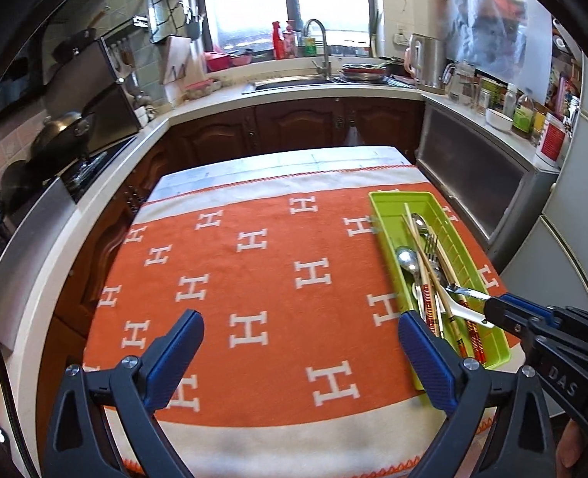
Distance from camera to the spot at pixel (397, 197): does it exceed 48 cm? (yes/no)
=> no
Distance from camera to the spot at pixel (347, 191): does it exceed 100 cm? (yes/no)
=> no
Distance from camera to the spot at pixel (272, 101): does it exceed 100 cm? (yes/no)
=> no
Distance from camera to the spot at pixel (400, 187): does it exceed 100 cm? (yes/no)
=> no
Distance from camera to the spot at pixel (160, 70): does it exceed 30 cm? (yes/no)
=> yes
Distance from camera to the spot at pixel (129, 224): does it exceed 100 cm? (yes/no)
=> no
